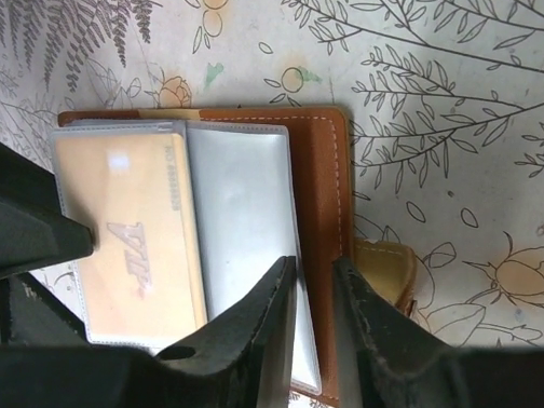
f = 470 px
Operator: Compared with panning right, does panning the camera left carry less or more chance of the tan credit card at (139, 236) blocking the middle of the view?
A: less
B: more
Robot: B
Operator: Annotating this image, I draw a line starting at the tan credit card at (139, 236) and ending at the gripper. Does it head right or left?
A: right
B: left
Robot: A
